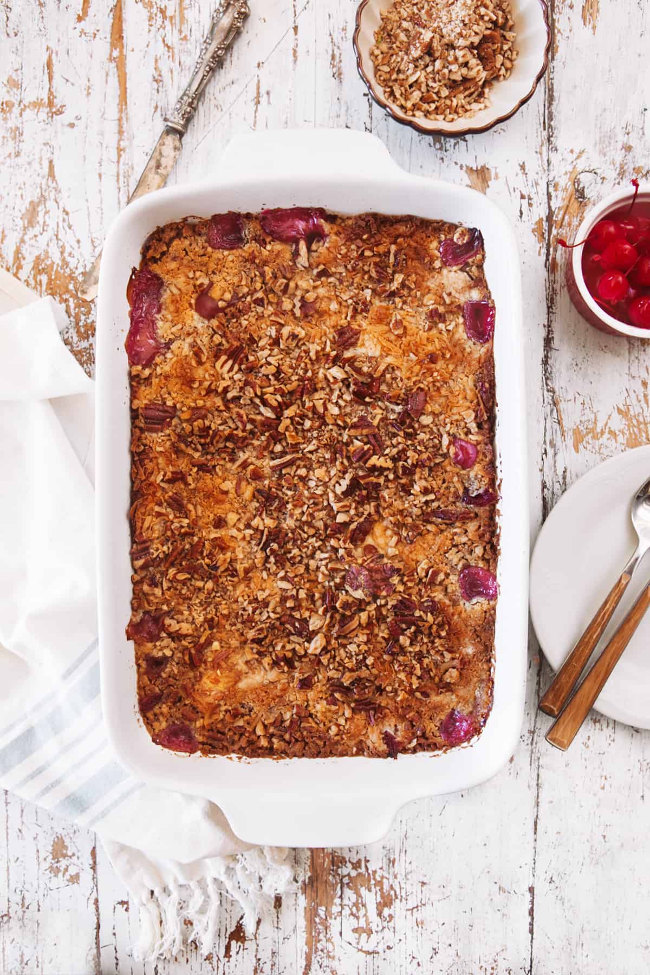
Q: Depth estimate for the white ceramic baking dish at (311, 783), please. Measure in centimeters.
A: 53.7 centimeters
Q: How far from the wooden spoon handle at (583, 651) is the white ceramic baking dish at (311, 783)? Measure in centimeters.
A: 17.5 centimeters
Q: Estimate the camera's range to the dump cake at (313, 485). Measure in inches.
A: 21.0 inches
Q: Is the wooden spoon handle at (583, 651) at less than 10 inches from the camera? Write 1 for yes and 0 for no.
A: 0
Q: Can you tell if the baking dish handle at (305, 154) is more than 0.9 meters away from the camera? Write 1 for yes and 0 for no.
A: 0
